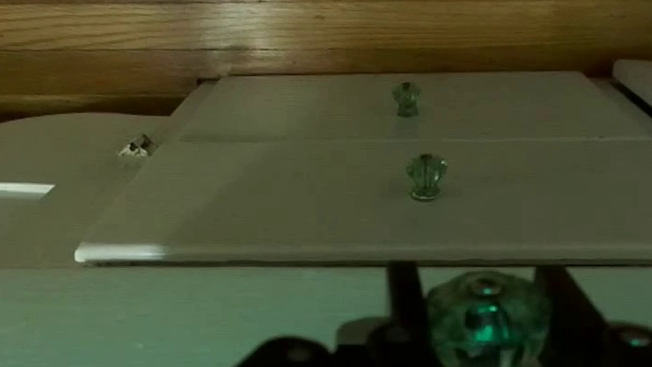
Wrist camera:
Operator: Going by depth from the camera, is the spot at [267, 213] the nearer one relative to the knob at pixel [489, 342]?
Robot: no
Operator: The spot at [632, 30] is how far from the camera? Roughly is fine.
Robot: 84 centimetres
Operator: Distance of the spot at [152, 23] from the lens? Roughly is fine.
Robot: 89 centimetres
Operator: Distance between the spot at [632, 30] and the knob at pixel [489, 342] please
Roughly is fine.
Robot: 81 centimetres
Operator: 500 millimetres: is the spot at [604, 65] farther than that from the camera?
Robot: yes
